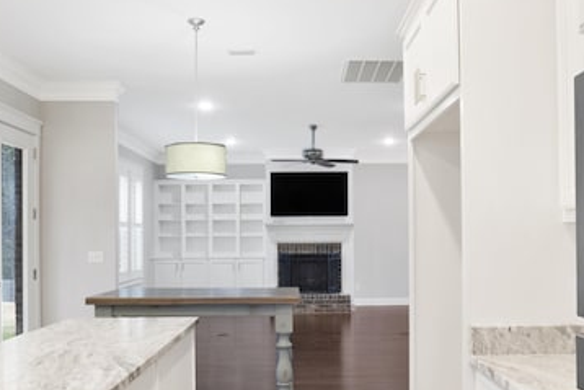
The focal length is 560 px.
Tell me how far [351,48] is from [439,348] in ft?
8.50

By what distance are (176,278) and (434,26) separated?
8.33 metres

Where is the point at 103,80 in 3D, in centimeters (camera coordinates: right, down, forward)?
(-179, -108, 544)

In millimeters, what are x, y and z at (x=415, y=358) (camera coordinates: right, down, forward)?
(618, 818, 2729)

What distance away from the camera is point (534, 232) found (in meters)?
2.00

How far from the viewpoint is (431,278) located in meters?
2.75

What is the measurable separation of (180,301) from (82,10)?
2049mm

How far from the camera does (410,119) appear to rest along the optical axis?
2783 millimetres

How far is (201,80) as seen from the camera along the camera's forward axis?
5.39m

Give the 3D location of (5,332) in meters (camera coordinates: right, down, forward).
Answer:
(-2.57, 1.24, 4.98)

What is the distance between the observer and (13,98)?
5108 millimetres

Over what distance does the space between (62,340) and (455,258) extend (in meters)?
1.84

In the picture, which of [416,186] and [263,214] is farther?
[263,214]

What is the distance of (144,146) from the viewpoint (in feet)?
30.0

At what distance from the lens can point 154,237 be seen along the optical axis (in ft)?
32.8

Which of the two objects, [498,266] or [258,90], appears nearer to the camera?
[498,266]

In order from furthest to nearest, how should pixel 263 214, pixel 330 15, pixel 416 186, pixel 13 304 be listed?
pixel 263 214, pixel 13 304, pixel 330 15, pixel 416 186

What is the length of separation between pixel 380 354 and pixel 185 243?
494 centimetres

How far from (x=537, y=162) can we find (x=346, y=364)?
13.4ft

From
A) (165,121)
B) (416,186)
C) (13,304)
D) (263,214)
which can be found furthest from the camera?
(263,214)

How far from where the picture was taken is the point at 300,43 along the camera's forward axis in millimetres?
4362

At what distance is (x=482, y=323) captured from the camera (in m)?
1.97

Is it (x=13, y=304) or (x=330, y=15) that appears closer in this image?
(x=330, y=15)
